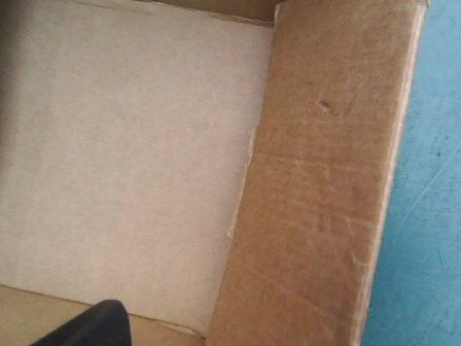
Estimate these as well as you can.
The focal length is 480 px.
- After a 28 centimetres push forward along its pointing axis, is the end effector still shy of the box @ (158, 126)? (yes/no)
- no
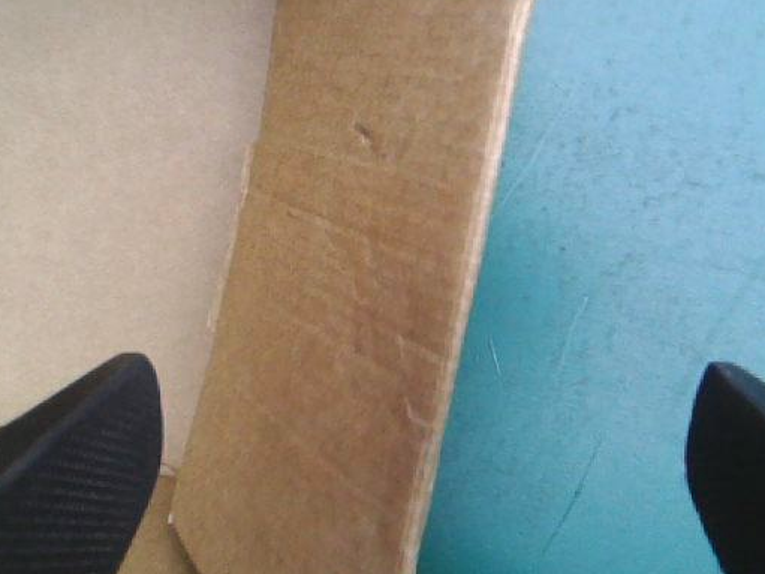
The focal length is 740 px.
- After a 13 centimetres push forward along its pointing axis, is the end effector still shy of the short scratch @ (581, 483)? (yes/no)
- no
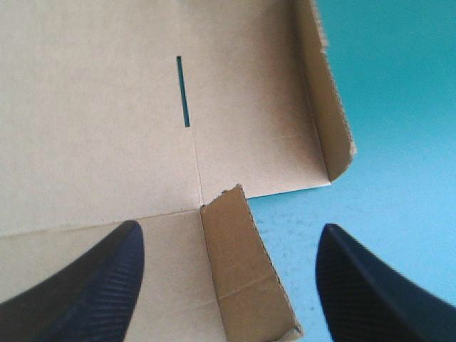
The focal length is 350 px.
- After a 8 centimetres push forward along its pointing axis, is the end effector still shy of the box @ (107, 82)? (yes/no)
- yes
